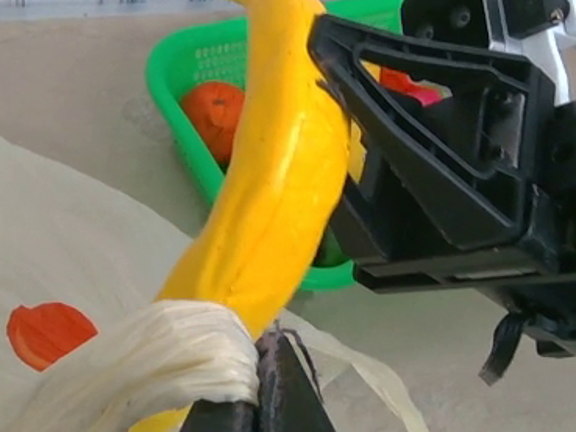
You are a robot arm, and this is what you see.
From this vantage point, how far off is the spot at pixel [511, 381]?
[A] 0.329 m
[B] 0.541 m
[B]
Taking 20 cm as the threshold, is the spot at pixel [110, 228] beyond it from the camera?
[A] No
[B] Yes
[B]
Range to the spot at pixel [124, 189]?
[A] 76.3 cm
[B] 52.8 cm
[B]
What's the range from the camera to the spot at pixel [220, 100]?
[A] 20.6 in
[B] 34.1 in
[A]
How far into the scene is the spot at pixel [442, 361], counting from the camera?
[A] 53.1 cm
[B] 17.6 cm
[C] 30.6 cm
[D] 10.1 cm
[A]
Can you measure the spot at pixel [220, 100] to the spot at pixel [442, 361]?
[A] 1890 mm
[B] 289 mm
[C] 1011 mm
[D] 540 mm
[B]
